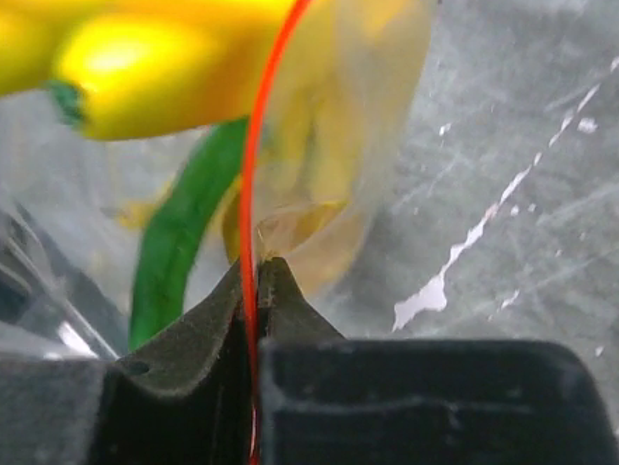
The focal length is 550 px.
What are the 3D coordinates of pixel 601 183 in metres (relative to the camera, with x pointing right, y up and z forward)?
(0.154, 0.026, 0.295)

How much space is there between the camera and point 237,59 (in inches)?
3.57

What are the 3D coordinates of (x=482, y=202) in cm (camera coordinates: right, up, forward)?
(9.4, 1.6, 30.5)

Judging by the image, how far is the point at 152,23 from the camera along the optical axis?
0.261 feet

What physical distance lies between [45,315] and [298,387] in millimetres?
357

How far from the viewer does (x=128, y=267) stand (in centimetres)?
34.0

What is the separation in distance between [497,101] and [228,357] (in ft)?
0.887

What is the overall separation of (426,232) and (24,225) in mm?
258

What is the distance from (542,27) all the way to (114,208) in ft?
0.908

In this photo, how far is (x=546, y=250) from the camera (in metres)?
0.297

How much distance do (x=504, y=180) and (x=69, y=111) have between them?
26.7 centimetres

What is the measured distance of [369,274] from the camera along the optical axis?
1.025ft

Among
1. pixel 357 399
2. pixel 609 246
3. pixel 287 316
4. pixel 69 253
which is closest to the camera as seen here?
pixel 357 399

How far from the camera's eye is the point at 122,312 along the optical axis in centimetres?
33.7

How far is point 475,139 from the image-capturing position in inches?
12.16

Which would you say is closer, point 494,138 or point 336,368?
point 336,368

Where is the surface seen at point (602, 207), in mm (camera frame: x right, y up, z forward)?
(153, 13, 294)

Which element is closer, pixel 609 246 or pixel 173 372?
pixel 173 372

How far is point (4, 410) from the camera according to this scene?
3.2 cm

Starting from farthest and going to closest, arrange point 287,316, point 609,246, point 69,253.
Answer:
point 69,253, point 609,246, point 287,316

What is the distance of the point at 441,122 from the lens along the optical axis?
1.028 feet

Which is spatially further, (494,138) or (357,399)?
(494,138)

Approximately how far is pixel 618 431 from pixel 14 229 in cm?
37.0
